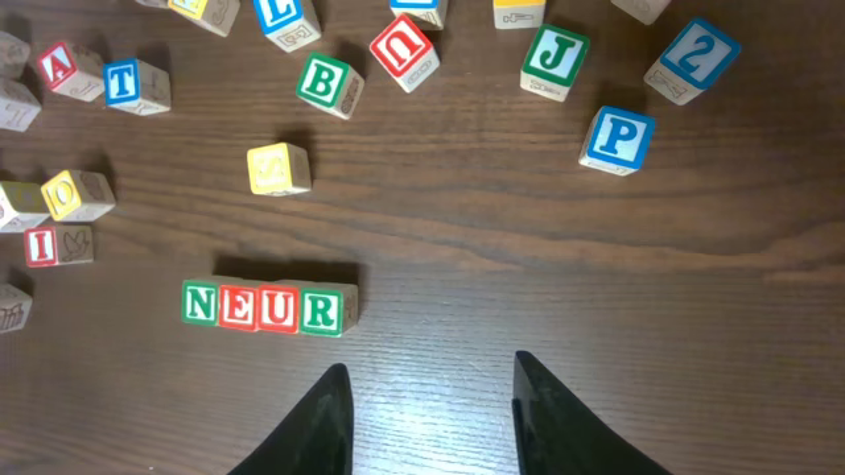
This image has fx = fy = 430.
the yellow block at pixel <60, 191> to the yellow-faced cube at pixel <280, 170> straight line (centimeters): 18
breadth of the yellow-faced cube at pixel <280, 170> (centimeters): 4
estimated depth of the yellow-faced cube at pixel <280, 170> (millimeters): 283
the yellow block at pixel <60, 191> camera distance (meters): 0.32
